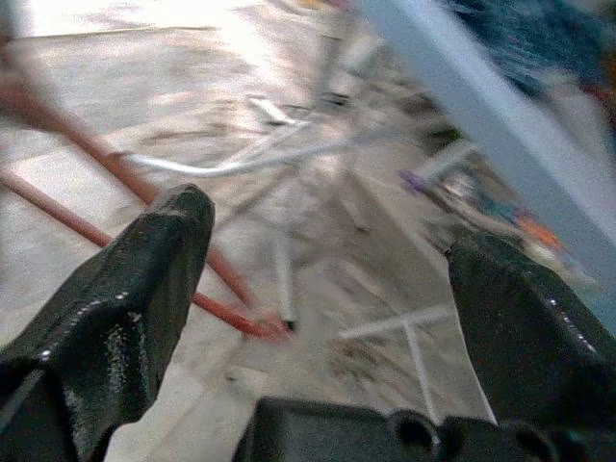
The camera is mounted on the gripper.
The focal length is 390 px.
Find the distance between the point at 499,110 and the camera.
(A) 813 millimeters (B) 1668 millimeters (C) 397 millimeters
(C)
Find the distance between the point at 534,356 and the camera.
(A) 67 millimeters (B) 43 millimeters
(A)
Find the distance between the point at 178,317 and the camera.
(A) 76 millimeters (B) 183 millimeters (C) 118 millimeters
(A)
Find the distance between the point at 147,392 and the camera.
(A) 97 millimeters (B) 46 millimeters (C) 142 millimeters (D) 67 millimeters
(D)
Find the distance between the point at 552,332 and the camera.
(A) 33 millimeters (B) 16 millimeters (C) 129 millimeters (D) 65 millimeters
(D)
